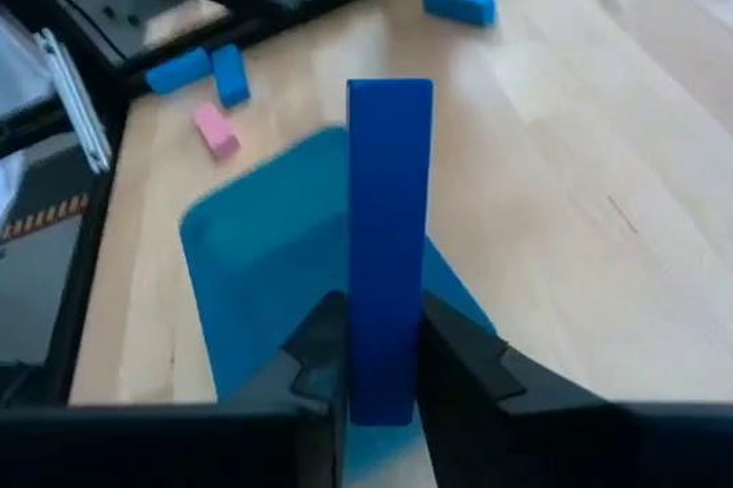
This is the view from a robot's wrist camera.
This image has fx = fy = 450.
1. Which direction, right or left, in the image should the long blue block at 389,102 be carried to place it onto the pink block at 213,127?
left
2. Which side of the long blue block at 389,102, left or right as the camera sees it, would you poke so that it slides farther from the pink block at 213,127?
left
